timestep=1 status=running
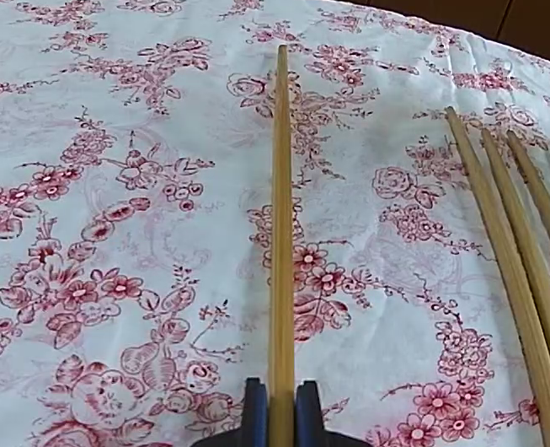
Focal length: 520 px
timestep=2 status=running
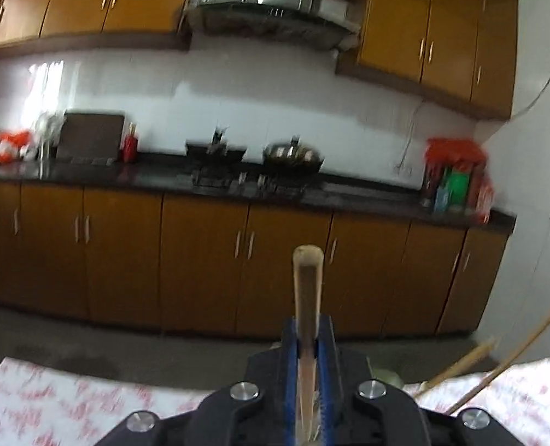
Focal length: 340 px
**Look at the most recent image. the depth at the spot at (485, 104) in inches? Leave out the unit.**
66.2

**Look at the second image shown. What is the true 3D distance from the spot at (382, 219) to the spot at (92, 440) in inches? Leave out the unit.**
58.4

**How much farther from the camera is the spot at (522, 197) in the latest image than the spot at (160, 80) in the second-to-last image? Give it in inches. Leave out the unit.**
55.2

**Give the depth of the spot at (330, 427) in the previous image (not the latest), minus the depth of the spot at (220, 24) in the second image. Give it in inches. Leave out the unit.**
-56.5

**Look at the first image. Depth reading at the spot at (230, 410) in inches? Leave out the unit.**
4.9

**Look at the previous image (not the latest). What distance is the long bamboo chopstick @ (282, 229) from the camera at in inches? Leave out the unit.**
6.6

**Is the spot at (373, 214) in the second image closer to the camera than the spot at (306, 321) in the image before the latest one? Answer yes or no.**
no

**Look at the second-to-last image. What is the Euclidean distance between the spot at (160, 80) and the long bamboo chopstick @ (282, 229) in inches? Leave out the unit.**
4.1

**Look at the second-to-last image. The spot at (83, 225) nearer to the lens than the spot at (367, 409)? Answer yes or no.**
no

